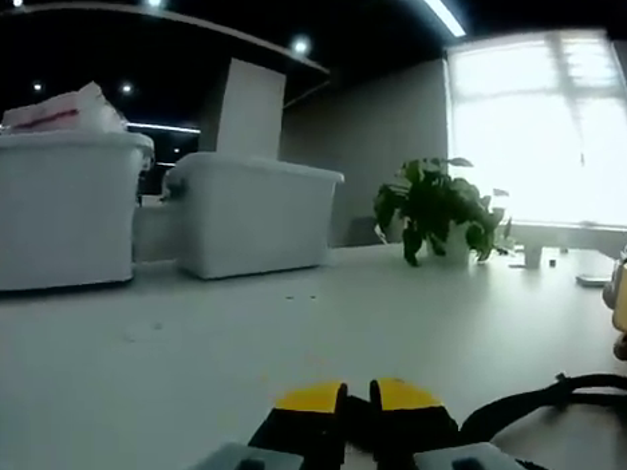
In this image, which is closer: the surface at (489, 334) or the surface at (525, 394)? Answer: The surface at (525, 394), it seems.
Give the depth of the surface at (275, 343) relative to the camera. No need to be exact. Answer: Close to 255 millimetres.
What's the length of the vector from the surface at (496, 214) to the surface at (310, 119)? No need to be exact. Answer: Best guess: 3565 millimetres.
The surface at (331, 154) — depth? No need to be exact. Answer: 3441 millimetres, roughly.
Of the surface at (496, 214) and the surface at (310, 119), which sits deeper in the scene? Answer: That would be the surface at (310, 119).
